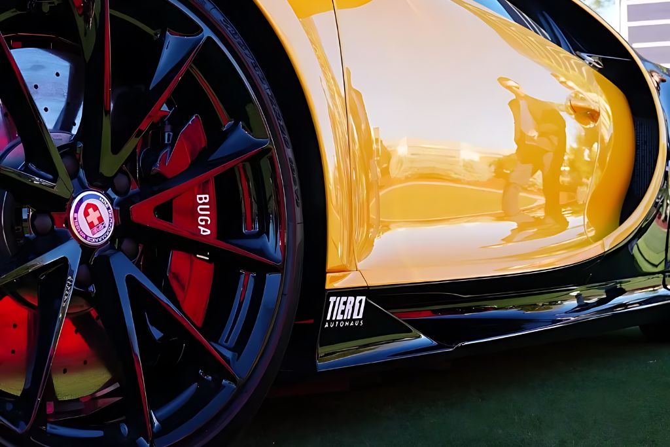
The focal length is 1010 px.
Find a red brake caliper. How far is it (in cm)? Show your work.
Position in the image: (190, 220)
Endpoints: (190, 121), (197, 324)
Span in the image = √((197 − 190)² + (324 − 121)²) = 203 px
Physical span ≈ 34.1 cm
Depth = focal length × physical span ÷ span in the image = 1010 × 34.1 ÷ 203 = 169.7 cm
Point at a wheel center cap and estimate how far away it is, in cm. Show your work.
Position in the image: (91, 218)
Endpoints: (87, 191), (96, 246)
Span in the image = √((96 − 87)² + (246 − 191)²) = 56 px
Physical span ≈ 8.4 cm
Depth = focal length × physical span ÷ span in the image = 1010 × 8.4 ÷ 56 = 151.5 cm
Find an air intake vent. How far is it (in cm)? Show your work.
Position in the image: (641, 163)
Endpoints: (622, 221), (650, 119)
Span in the image = √((650 − 622)² + (221 − 119)²) = 106 px
Physical span ≈ 24.2 cm
Depth = focal length × physical span ÷ span in the image = 1010 × 24.2 ÷ 106 = 230.6 cm
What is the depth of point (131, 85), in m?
1.66
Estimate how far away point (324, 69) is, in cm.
171.1
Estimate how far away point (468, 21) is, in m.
1.96
